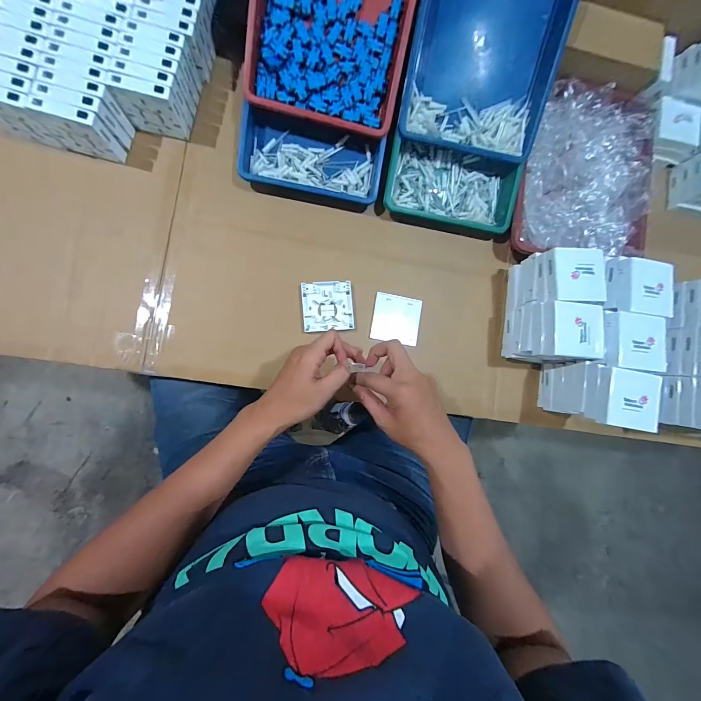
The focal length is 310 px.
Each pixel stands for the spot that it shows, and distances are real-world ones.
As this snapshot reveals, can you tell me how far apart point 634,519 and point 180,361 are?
1.982 meters

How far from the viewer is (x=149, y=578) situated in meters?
0.313

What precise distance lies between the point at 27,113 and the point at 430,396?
68.4 cm

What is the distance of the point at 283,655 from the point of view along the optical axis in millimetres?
195

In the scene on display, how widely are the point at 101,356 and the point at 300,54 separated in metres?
0.573

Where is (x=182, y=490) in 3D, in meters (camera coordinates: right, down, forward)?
(-0.186, 0.155, 0.349)

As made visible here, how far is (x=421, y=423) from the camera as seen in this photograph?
0.364 metres

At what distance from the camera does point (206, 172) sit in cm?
54.8

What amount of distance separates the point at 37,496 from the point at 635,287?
5.829ft

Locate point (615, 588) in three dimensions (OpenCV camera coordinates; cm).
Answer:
(119.8, 107.6, 141.6)

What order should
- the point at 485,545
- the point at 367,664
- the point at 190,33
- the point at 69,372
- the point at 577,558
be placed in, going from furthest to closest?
the point at 577,558 → the point at 69,372 → the point at 190,33 → the point at 485,545 → the point at 367,664

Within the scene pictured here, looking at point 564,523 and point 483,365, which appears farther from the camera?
point 564,523

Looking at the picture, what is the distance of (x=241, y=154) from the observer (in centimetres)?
51.7

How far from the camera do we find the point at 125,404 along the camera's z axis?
116.0 centimetres

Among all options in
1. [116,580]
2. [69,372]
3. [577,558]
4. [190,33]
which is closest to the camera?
[116,580]

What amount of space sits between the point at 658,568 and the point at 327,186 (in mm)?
2034

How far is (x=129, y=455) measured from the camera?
3.882ft

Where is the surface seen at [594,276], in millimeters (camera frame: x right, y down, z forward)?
(377, -115, 485)

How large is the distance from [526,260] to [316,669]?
0.601 meters

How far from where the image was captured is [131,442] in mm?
1180

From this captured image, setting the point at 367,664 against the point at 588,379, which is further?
the point at 588,379

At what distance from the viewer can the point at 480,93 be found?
0.535 metres

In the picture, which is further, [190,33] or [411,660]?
[190,33]
